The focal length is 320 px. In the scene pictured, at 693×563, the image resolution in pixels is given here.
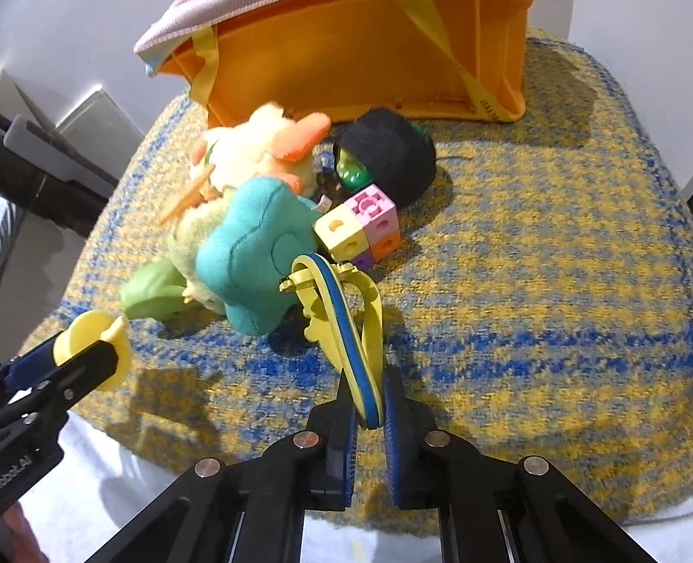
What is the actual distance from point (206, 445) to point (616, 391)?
0.24m

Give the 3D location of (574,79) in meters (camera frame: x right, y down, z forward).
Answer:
(0.214, -0.200, 0.202)

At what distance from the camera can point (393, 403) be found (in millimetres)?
92

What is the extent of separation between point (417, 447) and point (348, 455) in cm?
1.8

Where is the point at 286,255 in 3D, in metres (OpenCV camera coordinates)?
(-0.028, -0.012, 0.145)

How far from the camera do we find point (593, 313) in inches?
5.32

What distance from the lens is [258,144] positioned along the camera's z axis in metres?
0.18

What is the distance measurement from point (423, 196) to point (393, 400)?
0.14 m

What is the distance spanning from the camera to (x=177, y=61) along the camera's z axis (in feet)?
0.60

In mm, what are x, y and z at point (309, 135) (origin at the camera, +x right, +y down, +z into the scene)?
(-23, -84, 171)

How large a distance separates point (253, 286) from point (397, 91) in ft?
0.61

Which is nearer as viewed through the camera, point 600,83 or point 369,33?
point 369,33

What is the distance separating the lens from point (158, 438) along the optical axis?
0.18m

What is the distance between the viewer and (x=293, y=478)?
0.203 feet

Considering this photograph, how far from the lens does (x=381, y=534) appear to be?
0.12 meters

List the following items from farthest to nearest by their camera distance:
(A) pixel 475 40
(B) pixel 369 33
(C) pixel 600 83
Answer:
1. (C) pixel 600 83
2. (B) pixel 369 33
3. (A) pixel 475 40

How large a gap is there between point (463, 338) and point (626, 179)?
6.99 inches

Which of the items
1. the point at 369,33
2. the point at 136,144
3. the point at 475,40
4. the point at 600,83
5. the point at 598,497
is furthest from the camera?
the point at 136,144

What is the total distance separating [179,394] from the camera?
0.19 metres

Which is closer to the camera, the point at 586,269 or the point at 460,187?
the point at 586,269

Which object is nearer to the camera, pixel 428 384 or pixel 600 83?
pixel 428 384

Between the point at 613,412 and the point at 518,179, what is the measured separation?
0.501 ft

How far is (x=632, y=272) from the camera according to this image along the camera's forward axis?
5.31 inches
